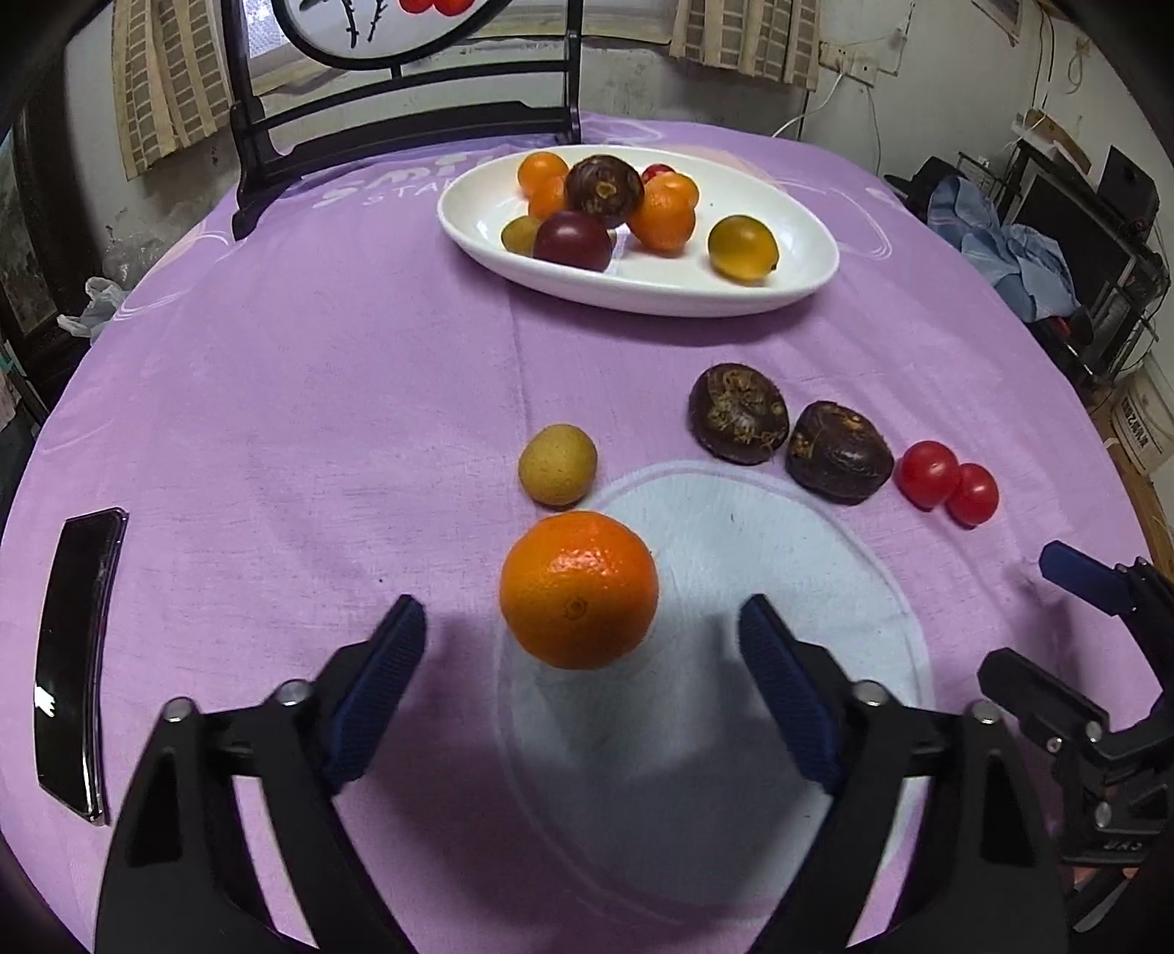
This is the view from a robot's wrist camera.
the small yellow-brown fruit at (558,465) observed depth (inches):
5.6
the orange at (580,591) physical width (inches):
1.7
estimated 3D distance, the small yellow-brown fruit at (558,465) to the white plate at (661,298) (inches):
3.6
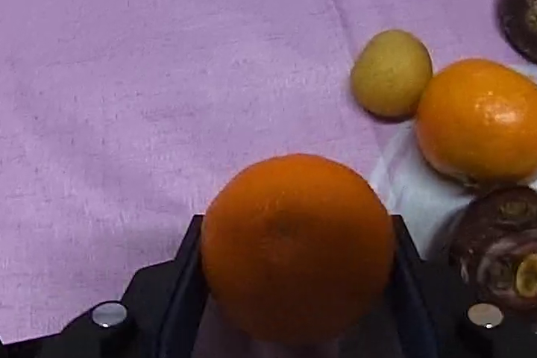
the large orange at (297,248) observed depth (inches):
3.6
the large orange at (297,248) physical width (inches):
1.7
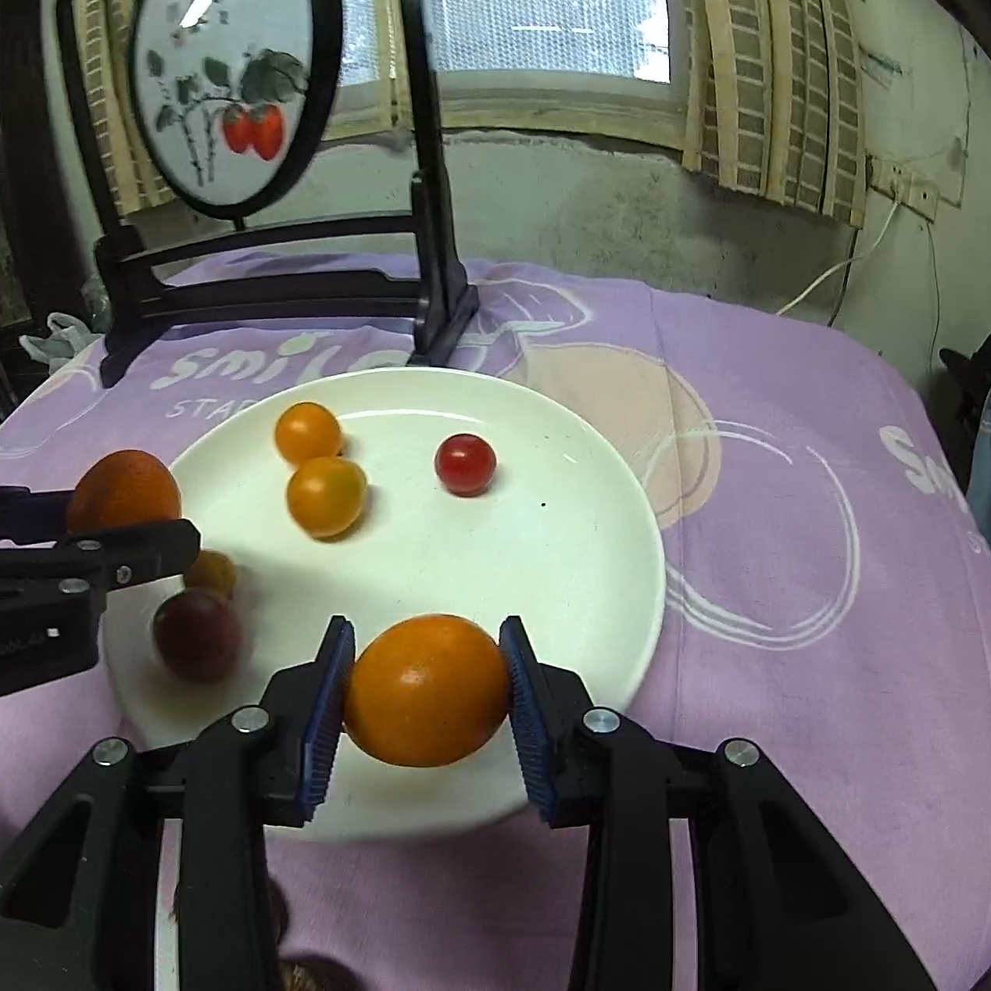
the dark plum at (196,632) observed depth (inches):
6.6
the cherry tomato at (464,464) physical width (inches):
1.2
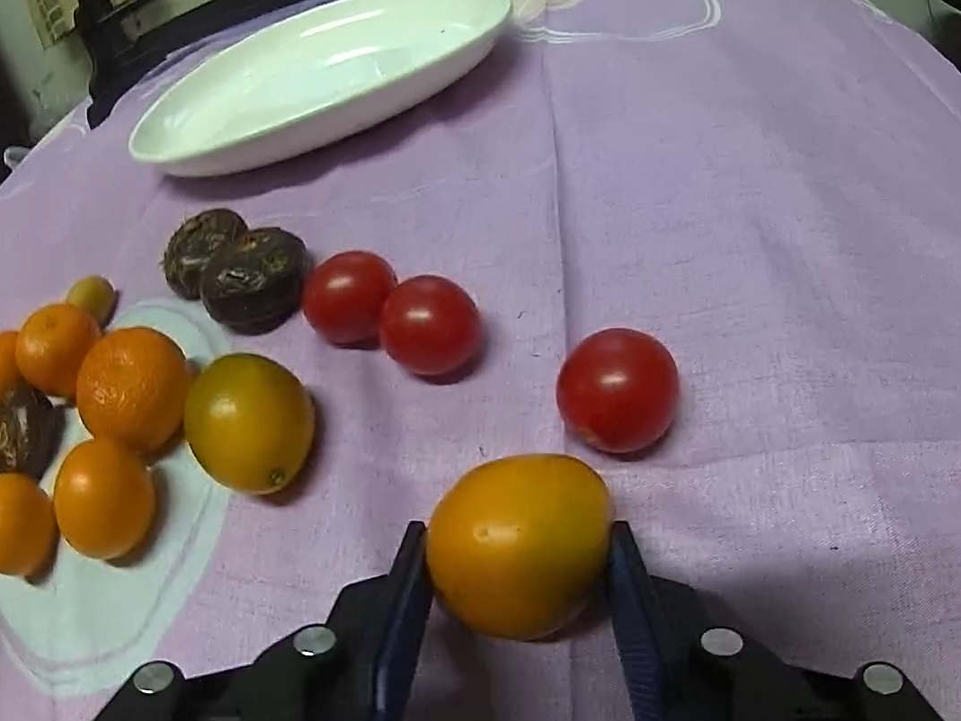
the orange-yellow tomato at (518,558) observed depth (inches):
3.9
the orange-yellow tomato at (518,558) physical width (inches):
1.4
